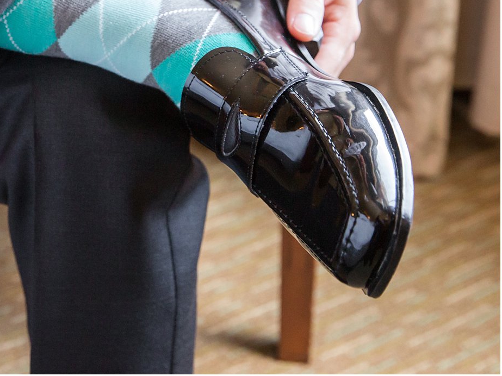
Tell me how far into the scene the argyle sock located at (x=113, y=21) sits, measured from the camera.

90.2 cm

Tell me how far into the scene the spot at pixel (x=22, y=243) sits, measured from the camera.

97.6 cm

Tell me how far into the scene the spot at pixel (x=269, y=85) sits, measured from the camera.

84.1 cm

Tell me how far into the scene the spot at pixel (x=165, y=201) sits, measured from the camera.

92.3 cm

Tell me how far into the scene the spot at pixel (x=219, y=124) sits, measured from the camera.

85.9 cm

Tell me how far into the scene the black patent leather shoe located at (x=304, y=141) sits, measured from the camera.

81.8 cm

